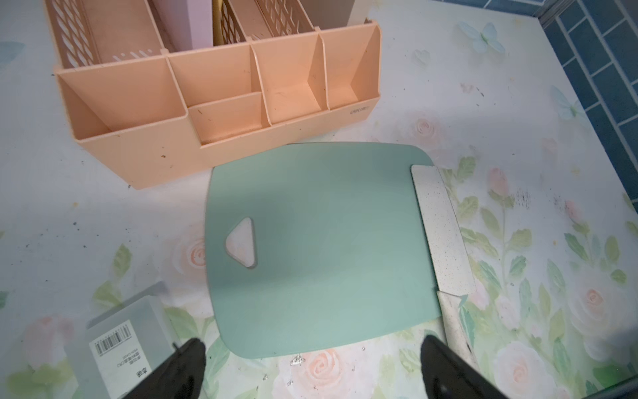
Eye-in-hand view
Less than 28 cm from the camera: is that where the spot at <418, 84> is?
A) Yes
B) No

B

Find the distance between the spot at <234, 50> and the camera.
A) 74.1 cm
B) 135.6 cm
C) 22.1 cm
D) 40.5 cm

C

camera to the spot at <377, 58> distance pls
A) 15.1 cm
B) 28.8 cm
C) 54.9 cm
D) 104.5 cm

B

Which is the more faraway one, the spot at <422, 39> or the spot at <100, 301>?
A) the spot at <422, 39>
B) the spot at <100, 301>

A

Find which of the spot at <453, 243> and the spot at <58, 342> lies farther from the camera.
A) the spot at <58, 342>
B) the spot at <453, 243>

B

Tell me the distance between the spot at <453, 243> and the spot at <100, 301>.
A) 27.4 cm
B) 43.1 cm
C) 11.1 cm
D) 17.5 cm

B

what is distance between the spot at <58, 342> and the spot at <234, 50>
A) 30.9 cm
B) 61.1 cm

A

